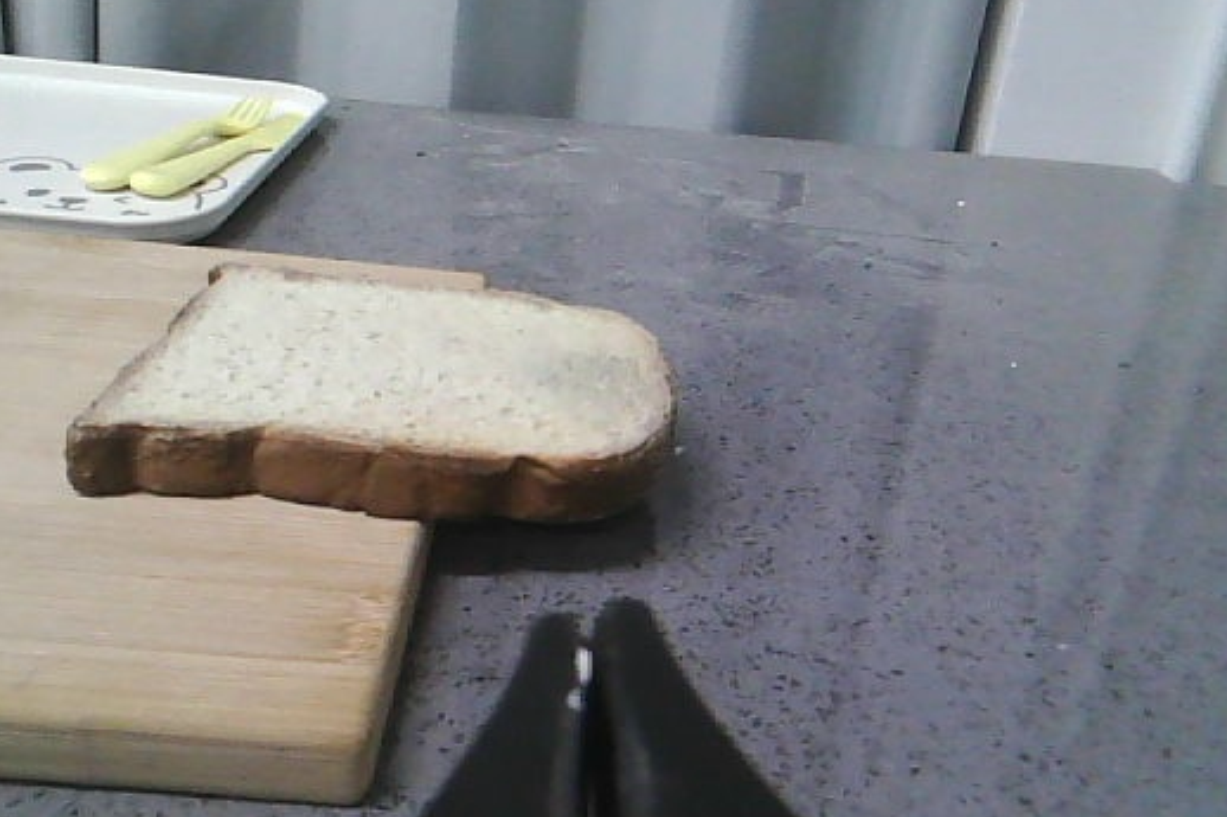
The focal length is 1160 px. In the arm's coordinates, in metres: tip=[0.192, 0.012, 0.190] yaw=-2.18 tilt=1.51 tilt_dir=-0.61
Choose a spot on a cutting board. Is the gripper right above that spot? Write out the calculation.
Cutting board: at (31, 631)
Spot straight below the gripper: below the picture
Gap right in the picture ~ -0.105 m
Gap up in the picture ~ 0.090 m
Picture right, in the arm's axes = (cos(yaw), sin(yaw)) = (cos(-2.18), sin(-2.18)) = (-0.572, -0.820)
Picture up, in the arm's axes = (-sin(yaw), cos(yaw)) = (0.820, -0.572)
Move = gap right * picture right + gap up * picture up = -0.105 * (-0.572, -0.820) + 0.090 * (0.820, -0.572) = (0.134, 0.035) m
Target = tip + move = (0.192, 0.012) + (0.134, 0.035) = (0.326, 0.047) m
Distance to move = sqrt(0.134**2 + 0.035**2) = 0.138 m
Lined up (within 0.02 m)? 0.138 >= 0.02, so no
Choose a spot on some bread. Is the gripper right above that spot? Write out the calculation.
Bread: at (410, 403)
Spot straight below the gripper: below the picture
Gap right in the picture ~ -0.044 m
Gap up in the picture ~ 0.166 m
Picture right, in the arm's axes = (cos(yaw), sin(yaw)) = (cos(-2.18), sin(-2.18)) = (-0.572, -0.820)
Picture up, in the arm's axes = (-sin(yaw), cos(yaw)) = (0.820, -0.572)
Move = gap right * picture right + gap up * picture up = -0.044 * (-0.572, -0.820) + 0.166 * (0.820, -0.572) = (0.161, -0.059) m
Target = tip + move = (0.192, 0.012) + (0.161, -0.059) = (0.353, -0.047) m
Distance to move = sqrt(0.161**2 + (-0.059)**2) = 0.171 m
Lined up (within 0.02 m)? 0.171 >= 0.02, so no
